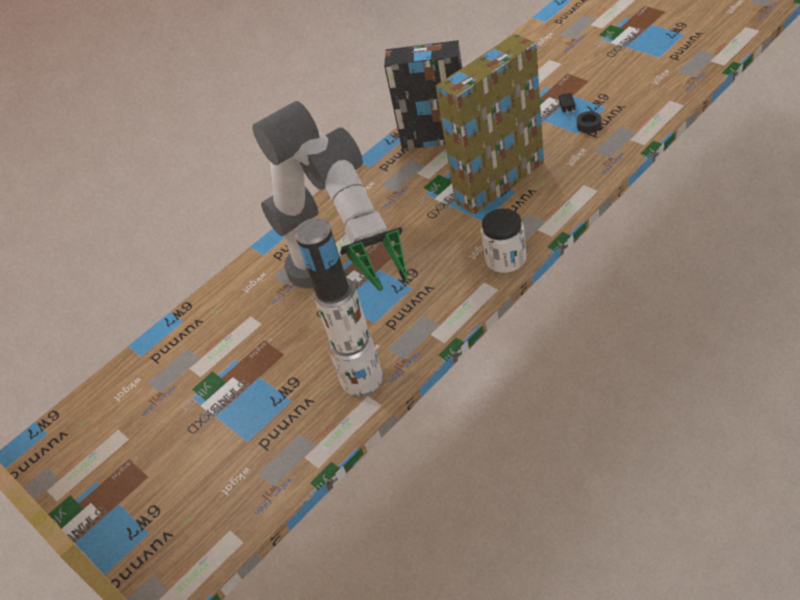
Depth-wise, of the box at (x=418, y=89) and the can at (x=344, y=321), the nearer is the can.
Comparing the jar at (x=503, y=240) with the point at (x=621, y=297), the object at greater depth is the point at (x=621, y=297).
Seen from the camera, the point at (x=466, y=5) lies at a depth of 3.5 m.
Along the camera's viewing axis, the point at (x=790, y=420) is 2.1 m out.
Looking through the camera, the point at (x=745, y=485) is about 2.0 m away.
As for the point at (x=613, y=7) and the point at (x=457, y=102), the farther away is the point at (x=613, y=7).
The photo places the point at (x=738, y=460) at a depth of 2.0 m.
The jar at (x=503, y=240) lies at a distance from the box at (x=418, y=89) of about 0.4 m.
